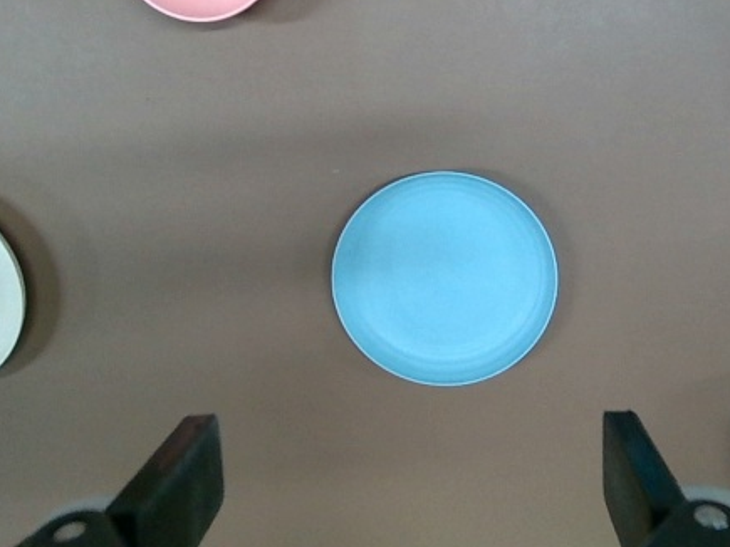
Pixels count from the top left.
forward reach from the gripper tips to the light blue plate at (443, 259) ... 422 mm
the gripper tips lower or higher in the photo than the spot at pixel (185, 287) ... lower
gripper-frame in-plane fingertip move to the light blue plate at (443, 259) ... 3 mm to the right / 56 mm down
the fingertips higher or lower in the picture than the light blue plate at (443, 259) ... lower
